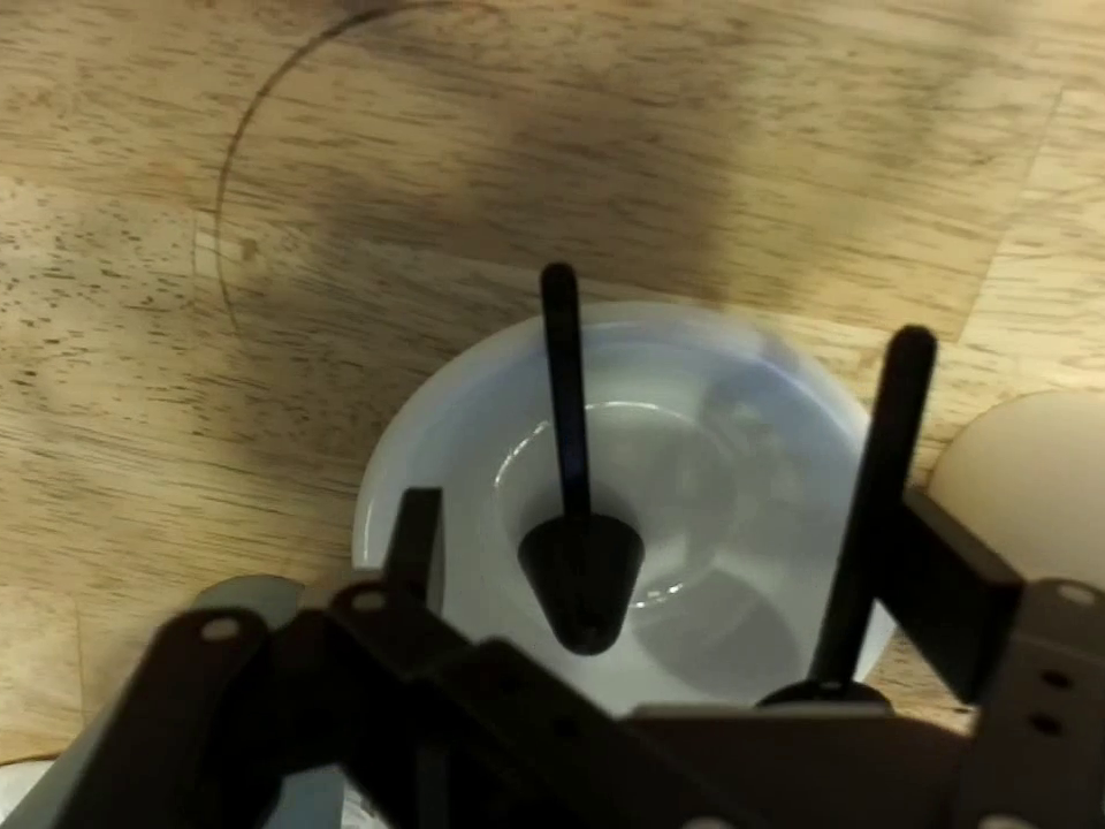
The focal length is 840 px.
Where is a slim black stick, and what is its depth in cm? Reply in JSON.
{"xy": [557, 280], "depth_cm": 19.1}
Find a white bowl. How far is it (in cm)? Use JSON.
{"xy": [725, 424], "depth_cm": 22.3}
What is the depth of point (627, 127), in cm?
20.3
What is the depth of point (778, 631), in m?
0.242
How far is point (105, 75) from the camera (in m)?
0.201
